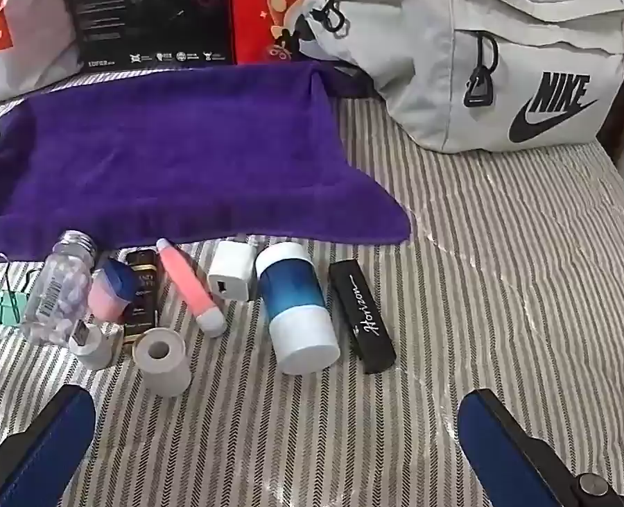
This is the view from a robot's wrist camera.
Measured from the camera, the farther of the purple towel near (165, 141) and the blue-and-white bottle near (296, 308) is the purple towel.
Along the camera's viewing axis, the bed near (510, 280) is 0.297 m out.
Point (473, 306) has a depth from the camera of 0.280 m.
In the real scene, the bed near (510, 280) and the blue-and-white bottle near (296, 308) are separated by 0.171 m, point to point.
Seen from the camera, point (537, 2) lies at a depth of 0.334 m.
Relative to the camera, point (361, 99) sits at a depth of 0.447 m.
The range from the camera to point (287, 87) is 0.421 m.
